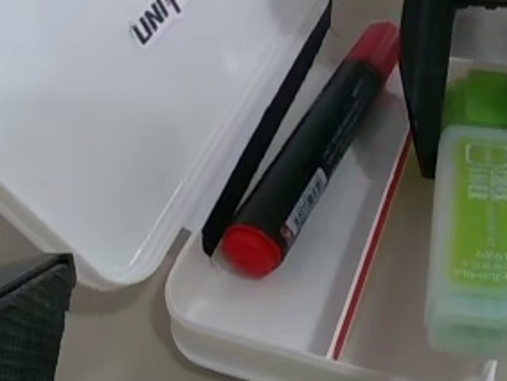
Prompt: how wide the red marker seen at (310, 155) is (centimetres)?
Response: 1.7 centimetres

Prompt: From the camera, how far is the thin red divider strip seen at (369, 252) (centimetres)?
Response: 21.0 centimetres

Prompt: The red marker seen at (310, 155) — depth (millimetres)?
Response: 221 millimetres

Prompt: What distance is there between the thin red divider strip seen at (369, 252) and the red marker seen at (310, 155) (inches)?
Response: 1.4 inches

